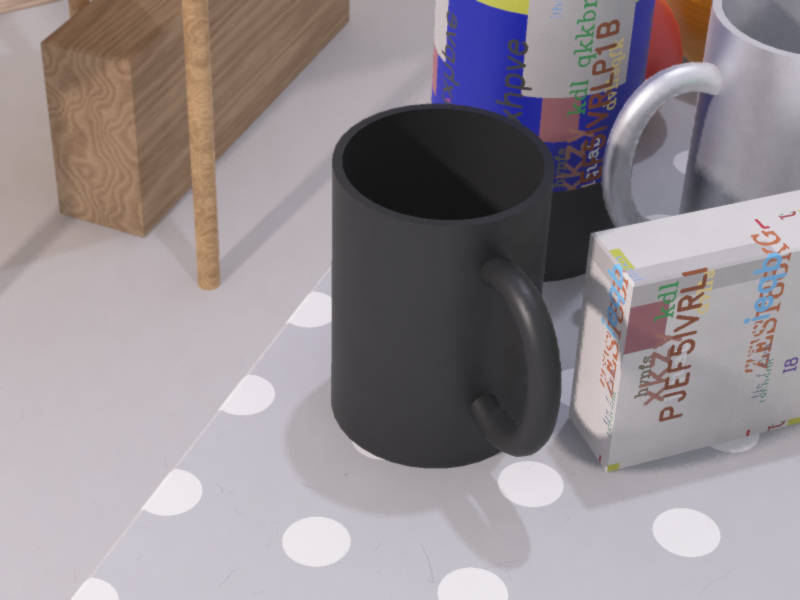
What's the depth of the mug located at 442,287 in this frame? (in centimetres) A rough figure will do. Answer: 50 cm
Which has more distance from the camera: the spot at pixel 1,448 or the spot at pixel 402,133? Answer: The spot at pixel 1,448
Is it more than 120 cm from the camera to the spot at pixel 681,172? (Y/N) Answer: N
Measure how far the spot at pixel 681,172 and the mug located at 442,287 are from each other. (in centimetres) A rough figure will do. Answer: 22 cm
